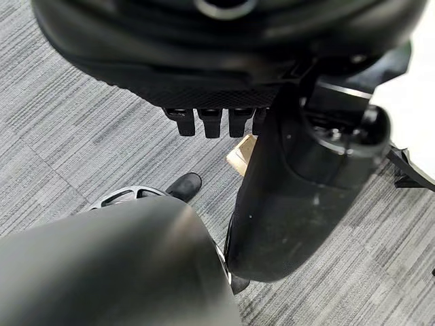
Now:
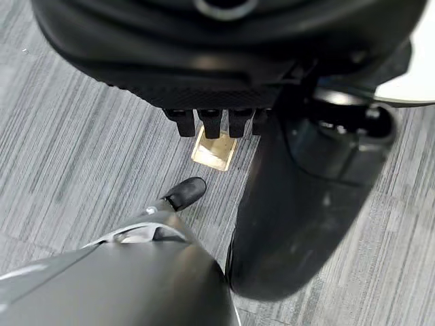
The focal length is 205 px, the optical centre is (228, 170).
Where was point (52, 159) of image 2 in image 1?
[105, 105]
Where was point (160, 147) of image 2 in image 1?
[202, 136]
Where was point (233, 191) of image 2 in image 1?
hidden
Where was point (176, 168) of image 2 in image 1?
[209, 160]
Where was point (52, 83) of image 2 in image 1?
hidden
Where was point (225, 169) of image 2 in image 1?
hidden
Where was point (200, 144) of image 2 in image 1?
[239, 149]
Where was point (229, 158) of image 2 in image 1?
hidden
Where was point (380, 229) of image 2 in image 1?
[371, 300]
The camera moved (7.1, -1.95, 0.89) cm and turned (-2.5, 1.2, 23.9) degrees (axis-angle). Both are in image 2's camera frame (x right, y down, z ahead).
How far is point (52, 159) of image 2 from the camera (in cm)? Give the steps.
In image 1: (105, 105)
Lens distortion: small
Corrected for the turn = (105, 105) rotated by (2.5, -1.2, -23.9) degrees = (80, 152)
Disparity in x = 80 - 52 = 28 px
Pixels from centre = 80 - 228 = -148 px
Depth = (focal length × move right - pixels from centre × move ahead) / disparity = (205 × 7.1 - (-148) × 0.89) / 28 = (1455.5 - (-131.72)) / 28 = 1587.22 / 28 = 56.7 cm
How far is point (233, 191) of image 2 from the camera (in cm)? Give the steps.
In image 1: hidden, so can't triangulate
Depth ≈ 62.1 cm
